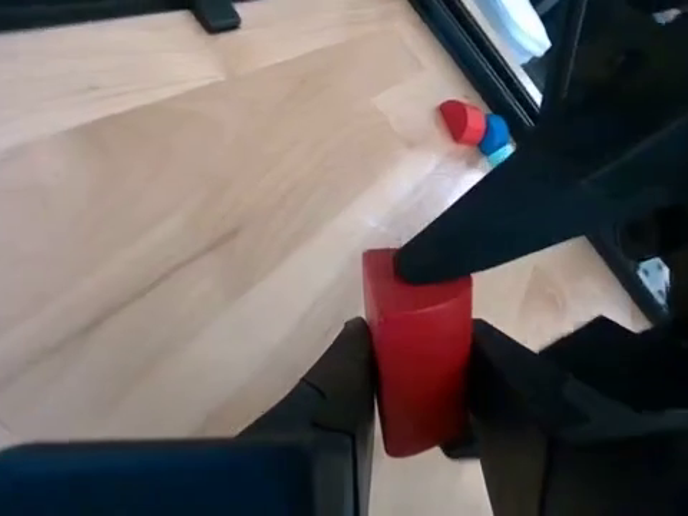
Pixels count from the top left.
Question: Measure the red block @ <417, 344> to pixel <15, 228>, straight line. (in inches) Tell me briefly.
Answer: About 5.6 inches, straight-line.

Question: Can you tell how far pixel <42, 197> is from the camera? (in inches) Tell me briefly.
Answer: Around 6.5 inches.

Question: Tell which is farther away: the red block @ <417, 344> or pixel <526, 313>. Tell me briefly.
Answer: It would be pixel <526, 313>.

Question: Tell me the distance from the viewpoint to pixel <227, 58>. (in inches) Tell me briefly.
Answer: Roughly 10.1 inches.

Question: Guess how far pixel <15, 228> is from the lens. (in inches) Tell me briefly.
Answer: Maybe 6.1 inches.

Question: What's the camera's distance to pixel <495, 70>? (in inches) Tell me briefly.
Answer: Looks like 18.2 inches.

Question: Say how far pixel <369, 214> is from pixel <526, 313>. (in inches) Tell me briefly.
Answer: Close to 6.2 inches.

